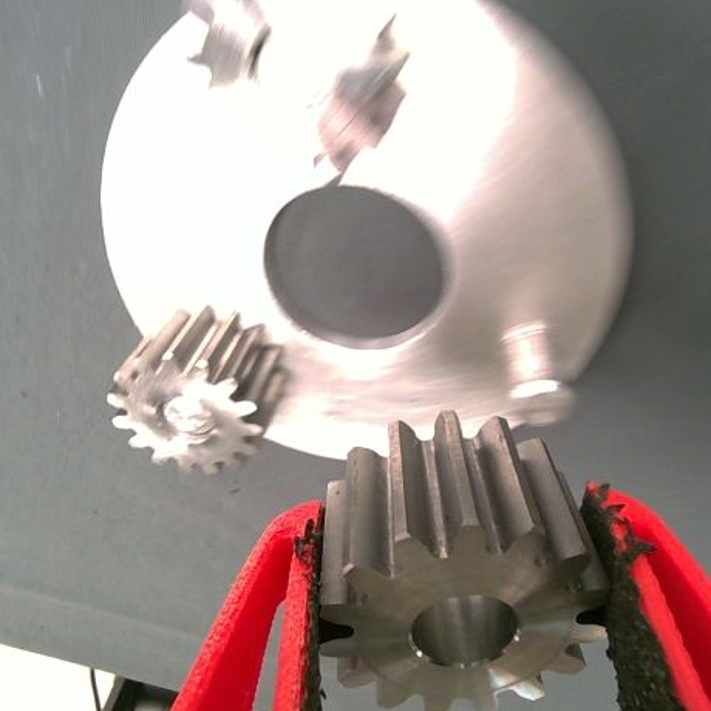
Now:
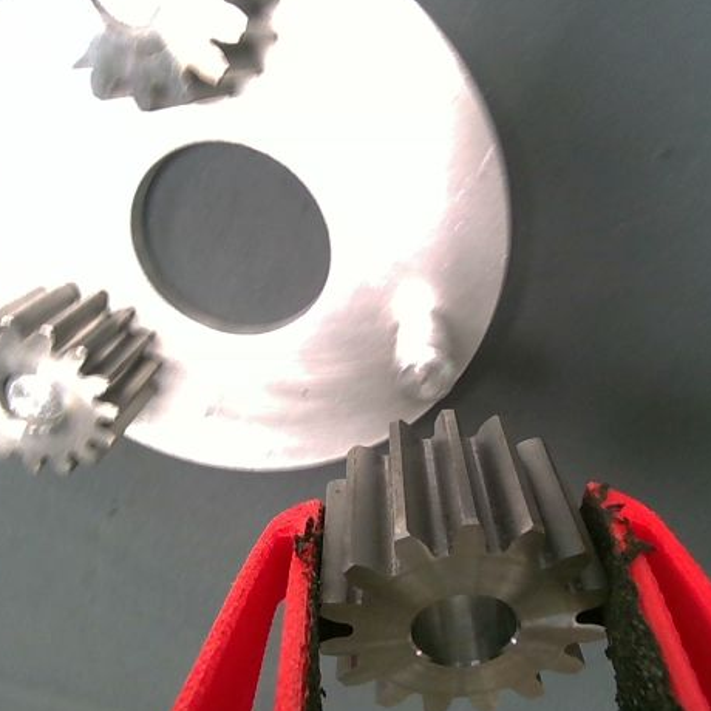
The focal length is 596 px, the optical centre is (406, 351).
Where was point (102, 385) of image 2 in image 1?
[250, 408]
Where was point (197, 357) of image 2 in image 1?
[319, 367]
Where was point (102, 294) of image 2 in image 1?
[236, 315]
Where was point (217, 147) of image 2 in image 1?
[340, 190]
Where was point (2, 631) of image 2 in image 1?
[143, 580]
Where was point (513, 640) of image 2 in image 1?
on the gripper
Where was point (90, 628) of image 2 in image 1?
[217, 581]
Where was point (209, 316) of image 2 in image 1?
[328, 331]
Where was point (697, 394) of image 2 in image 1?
out of view
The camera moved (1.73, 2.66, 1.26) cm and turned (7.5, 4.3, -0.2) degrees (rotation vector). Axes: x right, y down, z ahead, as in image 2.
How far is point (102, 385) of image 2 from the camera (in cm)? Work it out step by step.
Same point in image 1: (250, 408)
Lens distortion: small
Corrected for the turn = (250, 408) rotated by (-7.5, -4.3, 0.2) degrees = (197, 490)
Shift in y = 490 - 385 = 105 px
Pixels from centre = 490 - 351 = 139 px
Depth = (focal length * move down - pixels from centre * move ahead) / shift = (596 * 2.66 - 139 * 1.26) / 105 = (1585.36 - 175.14) / 105 = 1410.22 / 105 = 13.4 cm
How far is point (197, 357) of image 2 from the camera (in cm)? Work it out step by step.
Same point in image 1: (319, 367)
Lens distortion: small
Corrected for the turn = (319, 367) rotated by (-7.5, -4.3, 0.2) degrees = (271, 446)
Shift in y = 446 - 357 = 89 px
Pixels from centre = 446 - 351 = 95 px
Depth = (focal length * move down - pixels from centre * move ahead) / shift = (596 * 2.66 - 95 * 1.26) / 89 = (1585.36 - 119.7) / 89 = 1465.66 / 89 = 16.5 cm
